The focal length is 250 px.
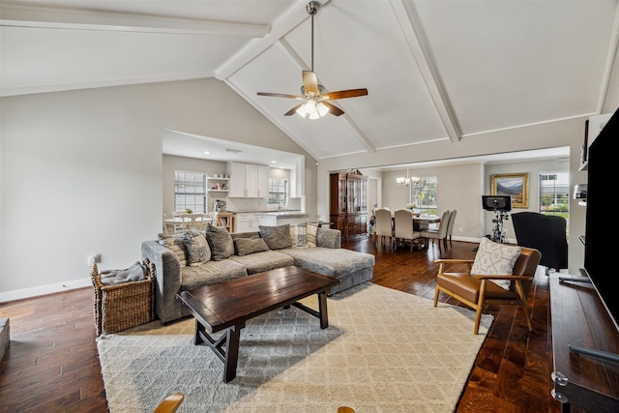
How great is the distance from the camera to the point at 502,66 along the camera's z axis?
9.67 ft

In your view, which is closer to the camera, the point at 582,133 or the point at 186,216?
the point at 582,133

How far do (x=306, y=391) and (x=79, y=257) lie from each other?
3.58 metres

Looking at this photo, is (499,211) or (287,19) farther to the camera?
(499,211)

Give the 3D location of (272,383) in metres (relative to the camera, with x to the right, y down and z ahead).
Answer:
(-0.25, 1.20, 1.68)

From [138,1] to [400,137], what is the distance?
416 cm

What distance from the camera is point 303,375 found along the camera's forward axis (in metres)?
1.75

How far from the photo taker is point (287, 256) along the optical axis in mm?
3465

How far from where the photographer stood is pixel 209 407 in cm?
149

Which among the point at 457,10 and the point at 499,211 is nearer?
the point at 457,10

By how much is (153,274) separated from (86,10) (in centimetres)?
240

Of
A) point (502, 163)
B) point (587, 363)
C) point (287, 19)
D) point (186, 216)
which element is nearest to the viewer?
point (587, 363)

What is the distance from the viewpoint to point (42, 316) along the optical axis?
2600 mm

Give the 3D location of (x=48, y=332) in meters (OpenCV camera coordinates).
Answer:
(-2.43, 1.17, 2.32)

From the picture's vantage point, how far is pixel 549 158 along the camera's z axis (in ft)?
20.6

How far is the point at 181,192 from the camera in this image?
659 centimetres

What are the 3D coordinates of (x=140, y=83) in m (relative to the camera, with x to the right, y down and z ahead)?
(-2.54, -1.85, 3.74)

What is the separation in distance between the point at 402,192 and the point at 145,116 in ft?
25.1

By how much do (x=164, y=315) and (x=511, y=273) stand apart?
133 inches

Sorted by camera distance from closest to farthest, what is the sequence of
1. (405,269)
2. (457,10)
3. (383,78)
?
1. (457,10)
2. (383,78)
3. (405,269)

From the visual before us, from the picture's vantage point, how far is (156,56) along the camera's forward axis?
10.4 ft

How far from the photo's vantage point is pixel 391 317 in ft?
8.54

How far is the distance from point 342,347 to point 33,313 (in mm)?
3288
